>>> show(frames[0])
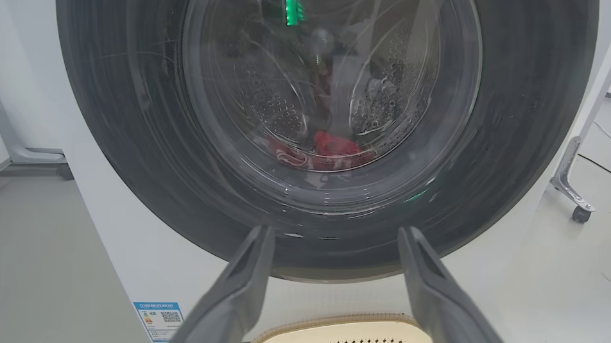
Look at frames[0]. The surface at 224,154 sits 0.36m from the camera.
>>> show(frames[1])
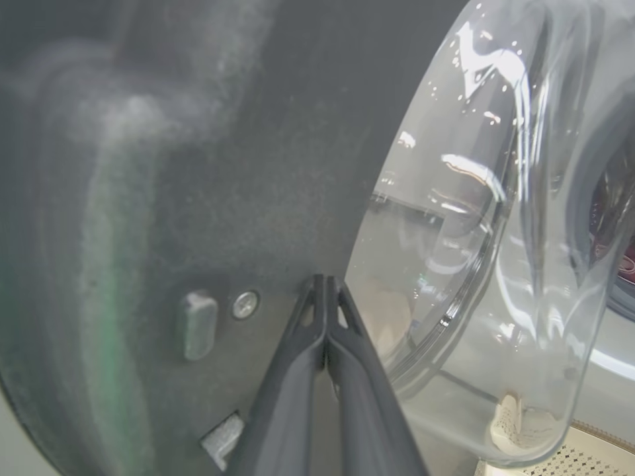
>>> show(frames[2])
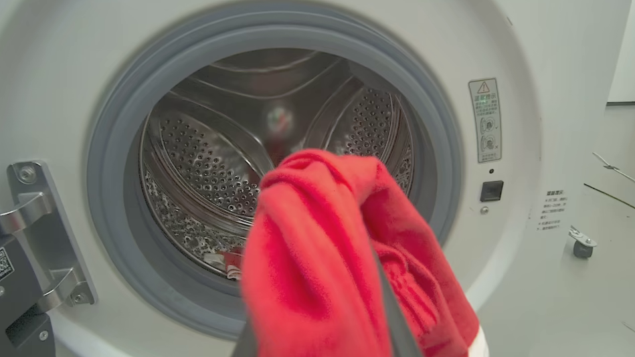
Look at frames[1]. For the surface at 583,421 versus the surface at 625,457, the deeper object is the surface at 583,421.
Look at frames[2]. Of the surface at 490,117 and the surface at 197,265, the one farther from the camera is the surface at 197,265.
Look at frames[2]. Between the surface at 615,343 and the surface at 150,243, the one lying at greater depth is the surface at 615,343.
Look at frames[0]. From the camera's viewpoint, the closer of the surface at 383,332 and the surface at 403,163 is the surface at 403,163.
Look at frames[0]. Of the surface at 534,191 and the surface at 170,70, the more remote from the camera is the surface at 534,191.
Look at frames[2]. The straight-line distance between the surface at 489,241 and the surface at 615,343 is 0.63m.
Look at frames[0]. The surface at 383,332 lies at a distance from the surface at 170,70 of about 0.43m.
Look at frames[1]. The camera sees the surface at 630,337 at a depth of 0.39m.
